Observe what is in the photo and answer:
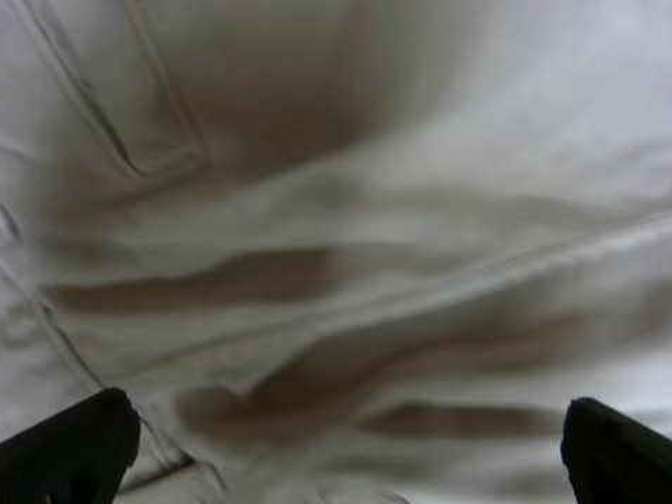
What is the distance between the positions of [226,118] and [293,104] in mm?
18

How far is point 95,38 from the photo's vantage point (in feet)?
0.37

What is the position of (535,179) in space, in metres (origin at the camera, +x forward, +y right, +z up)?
(0.127, 0.057, 0.020)

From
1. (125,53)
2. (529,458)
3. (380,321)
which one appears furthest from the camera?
(529,458)

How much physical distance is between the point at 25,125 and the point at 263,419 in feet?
0.37

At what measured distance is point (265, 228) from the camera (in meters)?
0.13

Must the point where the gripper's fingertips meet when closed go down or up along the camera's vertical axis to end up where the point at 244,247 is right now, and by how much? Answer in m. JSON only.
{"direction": "up", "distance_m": 0.035}

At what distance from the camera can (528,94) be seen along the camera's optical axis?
4.65 inches

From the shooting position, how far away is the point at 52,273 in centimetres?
13.6

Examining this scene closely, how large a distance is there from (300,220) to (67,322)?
0.08 m

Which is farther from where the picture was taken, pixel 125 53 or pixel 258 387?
pixel 258 387

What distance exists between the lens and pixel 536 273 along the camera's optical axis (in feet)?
0.45

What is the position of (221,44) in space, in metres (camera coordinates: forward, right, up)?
(0.113, -0.028, 0.052)

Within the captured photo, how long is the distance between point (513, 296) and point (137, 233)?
0.11m

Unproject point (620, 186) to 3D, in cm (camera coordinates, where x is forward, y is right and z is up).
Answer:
(12.8, 8.2, 1.9)

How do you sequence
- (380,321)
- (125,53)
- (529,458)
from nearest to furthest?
(125,53) < (380,321) < (529,458)

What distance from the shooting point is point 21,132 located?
0.12 meters

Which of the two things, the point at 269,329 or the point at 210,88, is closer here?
the point at 210,88

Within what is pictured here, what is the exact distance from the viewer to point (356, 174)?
0.13 m

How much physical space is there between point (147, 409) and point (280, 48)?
0.12 metres

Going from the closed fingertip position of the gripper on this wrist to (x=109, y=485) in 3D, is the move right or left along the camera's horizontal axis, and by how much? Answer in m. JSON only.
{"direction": "left", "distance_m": 0.046}

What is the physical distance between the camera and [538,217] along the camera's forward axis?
131 millimetres

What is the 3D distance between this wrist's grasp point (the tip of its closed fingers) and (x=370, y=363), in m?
0.06

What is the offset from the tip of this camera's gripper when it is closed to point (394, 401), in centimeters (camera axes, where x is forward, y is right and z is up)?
(6.1, 1.8, -1.7)

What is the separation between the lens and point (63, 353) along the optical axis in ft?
0.48

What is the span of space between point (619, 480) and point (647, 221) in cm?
8.6
